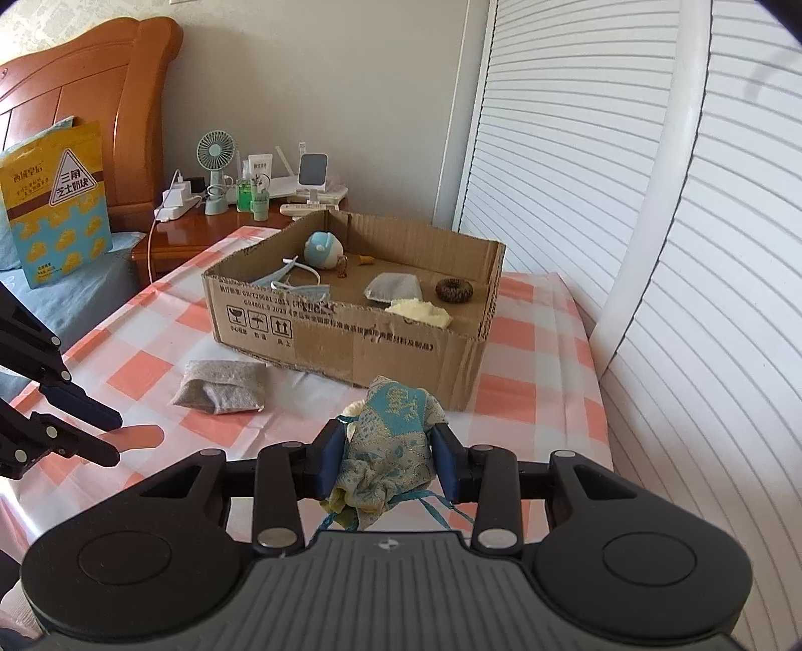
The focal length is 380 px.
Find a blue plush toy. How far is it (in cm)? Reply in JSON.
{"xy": [324, 249], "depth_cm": 43.8}
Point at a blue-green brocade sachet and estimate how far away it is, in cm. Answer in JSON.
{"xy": [396, 441], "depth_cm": 13.2}
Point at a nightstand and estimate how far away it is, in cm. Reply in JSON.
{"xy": [201, 236], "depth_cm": 71.0}
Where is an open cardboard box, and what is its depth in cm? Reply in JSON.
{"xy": [351, 341], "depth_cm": 29.4}
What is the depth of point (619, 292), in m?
0.383
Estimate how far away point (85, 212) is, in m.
0.570
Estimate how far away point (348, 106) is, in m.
0.892
